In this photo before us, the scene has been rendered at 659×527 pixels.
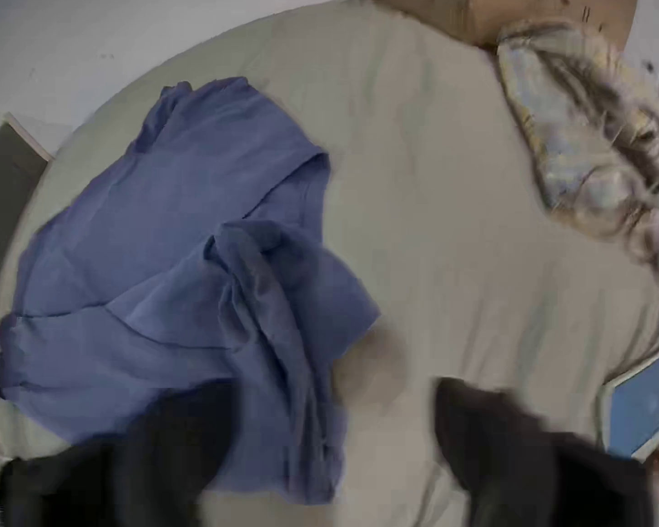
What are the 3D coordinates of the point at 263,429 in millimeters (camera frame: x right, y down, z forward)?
(-46, 114, 152)

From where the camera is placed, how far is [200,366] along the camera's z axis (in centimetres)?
18.3

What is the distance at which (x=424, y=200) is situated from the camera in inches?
7.04

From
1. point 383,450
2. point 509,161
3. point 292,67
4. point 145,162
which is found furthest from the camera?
point 292,67

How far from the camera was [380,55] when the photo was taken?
0.940 ft

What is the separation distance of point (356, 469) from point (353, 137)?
25.3cm

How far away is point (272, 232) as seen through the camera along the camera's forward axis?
0.684 feet

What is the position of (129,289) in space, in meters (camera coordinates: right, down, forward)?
(-0.184, 0.022, 0.190)

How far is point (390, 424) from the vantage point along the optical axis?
0.407 ft

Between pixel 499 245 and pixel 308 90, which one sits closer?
pixel 499 245

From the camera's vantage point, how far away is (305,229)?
0.602ft

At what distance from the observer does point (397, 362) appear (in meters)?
0.139

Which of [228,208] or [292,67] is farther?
[292,67]

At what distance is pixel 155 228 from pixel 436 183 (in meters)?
0.254

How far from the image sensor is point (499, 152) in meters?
0.188

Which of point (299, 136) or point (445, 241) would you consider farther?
point (299, 136)

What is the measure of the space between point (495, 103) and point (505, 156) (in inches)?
3.73

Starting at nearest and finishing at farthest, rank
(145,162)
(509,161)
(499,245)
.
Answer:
(499,245)
(509,161)
(145,162)

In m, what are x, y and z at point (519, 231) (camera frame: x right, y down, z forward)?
(0.140, -0.025, 0.157)

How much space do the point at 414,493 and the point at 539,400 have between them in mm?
95

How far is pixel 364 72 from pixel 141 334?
15.24 inches

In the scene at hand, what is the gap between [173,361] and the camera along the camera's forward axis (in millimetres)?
187

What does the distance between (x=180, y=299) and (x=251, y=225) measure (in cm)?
8.2
